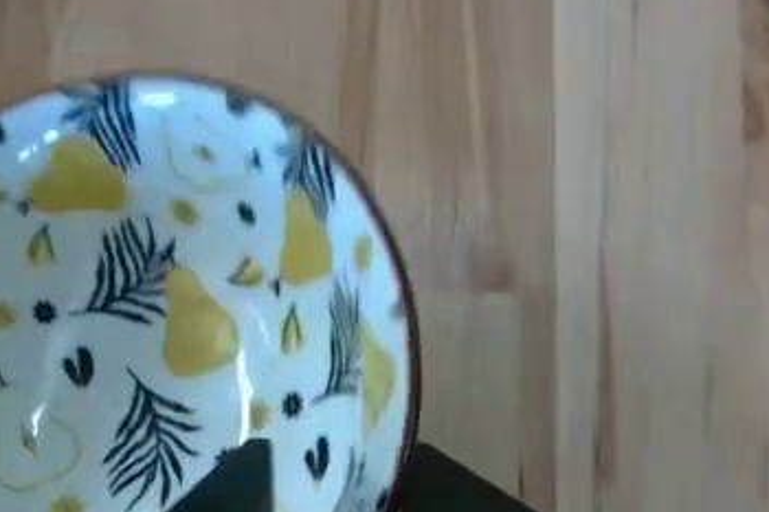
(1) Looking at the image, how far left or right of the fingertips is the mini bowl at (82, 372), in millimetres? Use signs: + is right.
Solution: -46
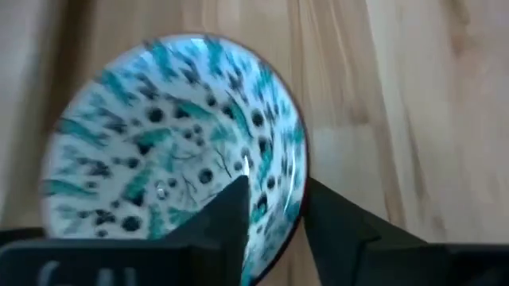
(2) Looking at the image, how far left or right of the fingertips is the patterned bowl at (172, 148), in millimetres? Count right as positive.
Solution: -55
